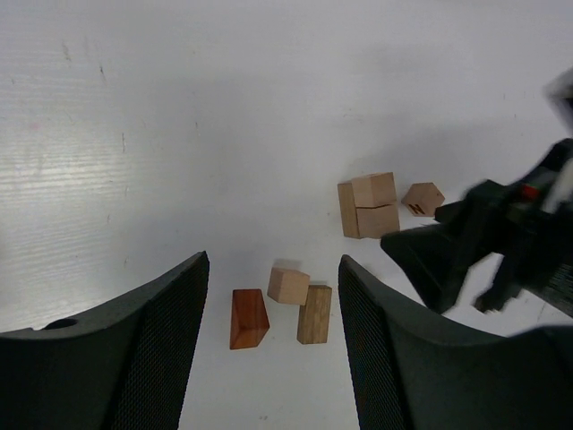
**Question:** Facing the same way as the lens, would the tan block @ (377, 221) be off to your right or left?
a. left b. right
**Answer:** b.

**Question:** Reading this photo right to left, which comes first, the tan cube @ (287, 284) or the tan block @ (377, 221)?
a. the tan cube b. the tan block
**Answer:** b.

